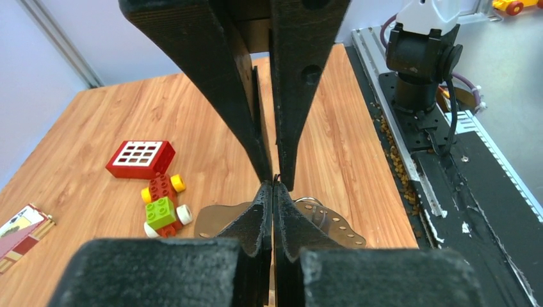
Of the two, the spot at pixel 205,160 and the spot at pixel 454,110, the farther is the spot at pixel 205,160.
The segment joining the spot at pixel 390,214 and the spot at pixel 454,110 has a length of 0.18 metres.
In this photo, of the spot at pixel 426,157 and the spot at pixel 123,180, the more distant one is the spot at pixel 123,180.
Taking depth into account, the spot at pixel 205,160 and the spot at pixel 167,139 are 0.11 metres apart.
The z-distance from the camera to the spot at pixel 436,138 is 0.41 metres.
